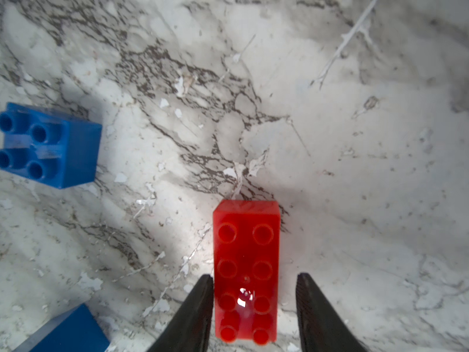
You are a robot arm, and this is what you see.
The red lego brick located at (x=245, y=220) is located 0.033 metres from the end effector's fingertips.
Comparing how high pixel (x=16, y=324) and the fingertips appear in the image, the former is lower.
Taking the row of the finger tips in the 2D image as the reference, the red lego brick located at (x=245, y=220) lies above it.
